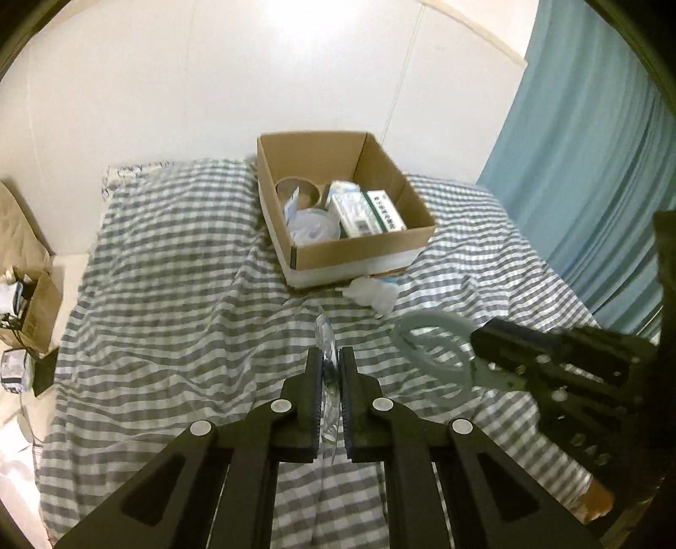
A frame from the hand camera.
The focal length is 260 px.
straight-line distance the green-and-white carton near (x=371, y=211) to the spot at pixel (x=385, y=288): 9.4 cm
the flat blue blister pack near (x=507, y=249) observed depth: Can't see any flat blue blister pack
nearer of the spot at pixel (x=268, y=123) and the spot at pixel (x=338, y=237): The spot at pixel (x=338, y=237)
the open cardboard box near (x=358, y=250) depth value: 27.8 cm
